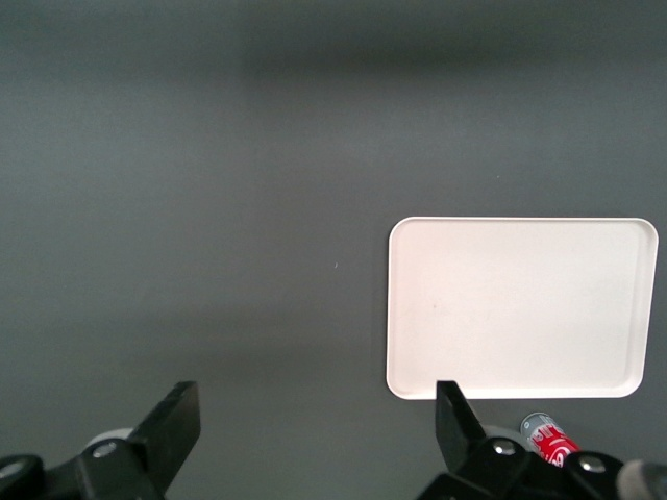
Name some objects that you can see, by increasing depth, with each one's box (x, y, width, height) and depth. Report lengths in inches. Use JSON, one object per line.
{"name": "red soda can", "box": [520, 413, 59, 54], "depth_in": 22.0}
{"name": "white plastic tray", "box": [387, 218, 271, 181], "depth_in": 22.7}

